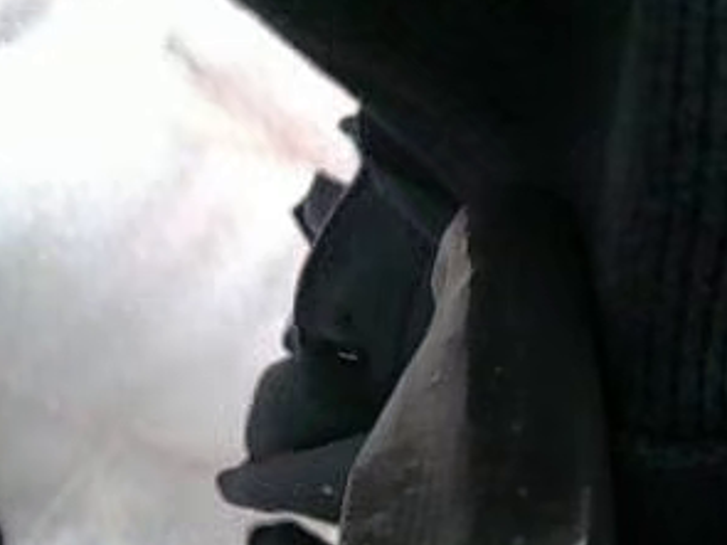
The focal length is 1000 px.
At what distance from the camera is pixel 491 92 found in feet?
0.276

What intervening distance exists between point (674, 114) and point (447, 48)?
0.029m

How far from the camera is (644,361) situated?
0.062 metres

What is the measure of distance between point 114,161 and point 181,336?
150mm

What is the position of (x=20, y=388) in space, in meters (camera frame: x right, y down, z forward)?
(-0.251, 0.087, 0.793)

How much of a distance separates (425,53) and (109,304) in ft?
2.493

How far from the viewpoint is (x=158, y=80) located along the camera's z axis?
0.858 meters

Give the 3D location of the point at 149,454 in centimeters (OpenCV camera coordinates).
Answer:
(-16.1, 14.0, 80.3)

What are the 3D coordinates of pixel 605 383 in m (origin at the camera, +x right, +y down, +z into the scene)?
(0.016, 0.007, 0.064)

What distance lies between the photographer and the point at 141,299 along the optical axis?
82.0cm

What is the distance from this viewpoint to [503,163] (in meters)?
0.086

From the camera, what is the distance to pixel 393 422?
6.2 cm

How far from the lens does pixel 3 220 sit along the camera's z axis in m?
0.814

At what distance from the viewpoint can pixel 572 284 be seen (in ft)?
0.217

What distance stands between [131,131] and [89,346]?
0.576ft

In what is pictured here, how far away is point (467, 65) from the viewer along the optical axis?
8.3 cm
